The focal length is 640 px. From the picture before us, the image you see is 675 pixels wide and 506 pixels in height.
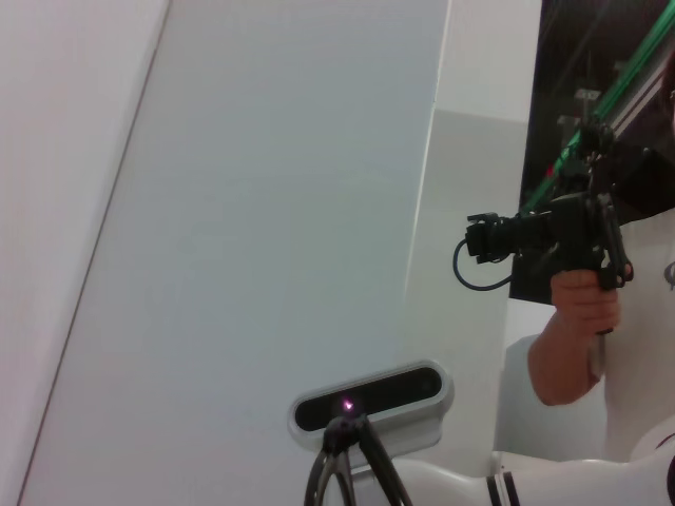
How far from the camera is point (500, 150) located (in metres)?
2.118

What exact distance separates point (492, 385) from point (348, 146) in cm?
122.4

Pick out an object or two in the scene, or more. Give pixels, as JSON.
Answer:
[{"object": "black glasses", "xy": [345, 478]}]

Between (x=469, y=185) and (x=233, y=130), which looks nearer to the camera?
(x=233, y=130)

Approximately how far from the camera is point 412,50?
0.881m

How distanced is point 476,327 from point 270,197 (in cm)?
124.9

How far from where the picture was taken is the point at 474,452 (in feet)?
5.870

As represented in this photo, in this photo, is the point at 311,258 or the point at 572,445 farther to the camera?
the point at 572,445

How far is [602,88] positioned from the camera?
16.380ft

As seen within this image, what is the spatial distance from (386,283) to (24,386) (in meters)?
0.419

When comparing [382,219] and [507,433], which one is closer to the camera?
[382,219]

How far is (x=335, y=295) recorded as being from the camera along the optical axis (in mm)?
776

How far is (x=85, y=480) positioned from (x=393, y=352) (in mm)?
372

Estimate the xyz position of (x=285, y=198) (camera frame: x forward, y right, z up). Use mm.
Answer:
(813, -57, 73)

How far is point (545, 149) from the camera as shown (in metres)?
5.454

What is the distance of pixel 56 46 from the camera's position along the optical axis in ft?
2.221

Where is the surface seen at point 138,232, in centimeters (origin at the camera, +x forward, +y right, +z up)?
(79.7, -23.7, 3.0)

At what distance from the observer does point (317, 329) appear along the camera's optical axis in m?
0.763
